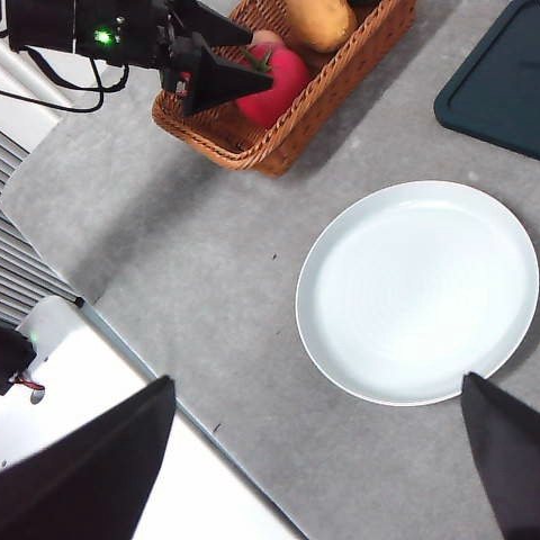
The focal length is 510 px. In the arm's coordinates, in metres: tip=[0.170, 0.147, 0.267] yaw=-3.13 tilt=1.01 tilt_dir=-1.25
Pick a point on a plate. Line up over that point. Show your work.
Plate: at (417, 287)
Where the gripper would land: (491, 515)
Offset right in the picture ≈ -0.026 m
Offset up in the picture ≈ 0.161 m
Picture right, in the arm's axes = (cos(yaw), sin(yaw)) = (cos(-3.13), sin(-3.13)) = (-1.000, -0.012)
Picture up, in the arm's axes = (-sin(yaw), cos(yaw)) = (0.012, -1.000)
Move = offset right · picture right + offset up · picture up = -0.026 · (-1.000, -0.012) + 0.161 · (0.012, -1.000) = (0.028, -0.161) m
Target = tip + move = (0.170, 0.147) + (0.028, -0.161) = (0.198, -0.014) m
Distance to move = √(0.028² + (-0.161)²) = 0.163 m
Lined up to begin with (within 0.02 m)? 0.163 ≥ 0.02, so no
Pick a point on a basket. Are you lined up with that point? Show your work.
Basket: at (278, 143)
Where the gripper would land: (491, 515)
Offset right in the picture ≈ -0.123 m
Offset up in the picture ≈ 0.300 m
Picture right, in the arm's axes = (cos(yaw), sin(yaw)) = (cos(-3.13), sin(-3.13)) = (-1.000, -0.012)
Picture up, in the arm's axes = (-sin(yaw), cos(yaw)) = (0.012, -1.000)
Move = offset right · picture right + offset up · picture up = -0.123 · (-1.000, -0.012) + 0.300 · (0.012, -1.000) = (0.127, -0.299) m
Target = tip + move = (0.170, 0.147) + (0.127, -0.299) = (0.297, -0.152) m
Distance to move = √(0.127² + (-0.299)²) = 0.325 m
Lined up (within 0.02 m)? 0.325 ≥ 0.02, so no
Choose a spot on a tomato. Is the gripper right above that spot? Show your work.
Tomato: at (272, 59)
Where the gripper would land: (491, 515)
Offset right in the picture ≈ -0.121 m
Offset up in the picture ≈ 0.391 m
Picture right, in the arm's axes = (cos(yaw), sin(yaw)) = (cos(-3.13), sin(-3.13)) = (-1.000, -0.012)
Picture up, in the arm's axes = (-sin(yaw), cos(yaw)) = (0.012, -1.000)
Move = offset right · picture right + offset up · picture up = -0.121 · (-1.000, -0.012) + 0.391 · (0.012, -1.000) = (0.126, -0.390) m
Target = tip + move = (0.170, 0.147) + (0.126, -0.390) = (0.296, -0.243) m
Distance to move = √(0.126² + (-0.390)²) = 0.410 m
Lined up (within 0.02 m)? 0.410 ≥ 0.02, so no
